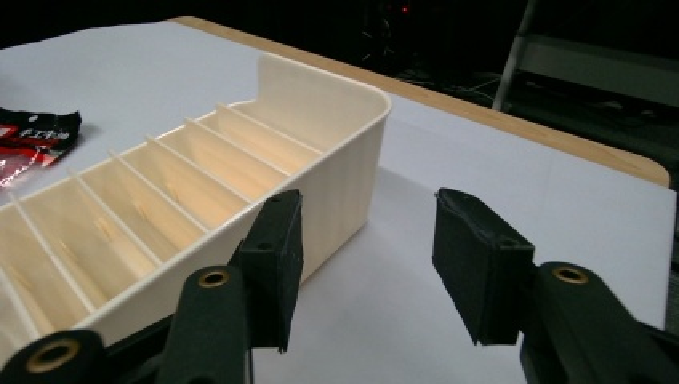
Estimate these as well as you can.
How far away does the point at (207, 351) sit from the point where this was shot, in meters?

around 0.050 m

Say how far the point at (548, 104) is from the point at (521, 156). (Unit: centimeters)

around 178.0 cm

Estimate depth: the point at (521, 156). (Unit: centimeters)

around 32.3 cm

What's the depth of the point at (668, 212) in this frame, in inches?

around 10.9 in

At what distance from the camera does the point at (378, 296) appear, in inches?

around 8.3 in

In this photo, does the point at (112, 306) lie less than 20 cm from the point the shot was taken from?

yes

